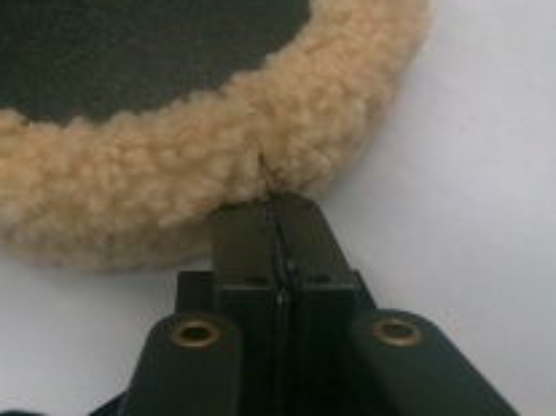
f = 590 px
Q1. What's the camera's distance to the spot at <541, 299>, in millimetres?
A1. 121

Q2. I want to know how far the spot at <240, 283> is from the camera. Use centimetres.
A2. 7.3

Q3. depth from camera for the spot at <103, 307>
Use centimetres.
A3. 11.1

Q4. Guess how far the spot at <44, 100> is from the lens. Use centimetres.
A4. 8.8

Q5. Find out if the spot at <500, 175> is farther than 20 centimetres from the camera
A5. No

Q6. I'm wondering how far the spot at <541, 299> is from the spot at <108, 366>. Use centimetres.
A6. 8.5

